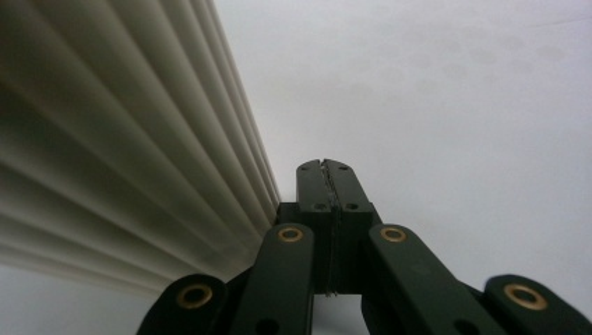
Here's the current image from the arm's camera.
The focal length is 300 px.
Compute the depth of pixel 422,123 in camera coordinates. Maybe 0.14 metres.
distance from camera to pixel 568,271? 0.10 metres, roughly.
Please compare pixel 457,226 and pixel 367,91 and say which is nearer to the camera. It looks like pixel 457,226 is nearer.
What's the spatial distance between pixel 472,207 and pixel 367,91? It's about 0.07 metres.
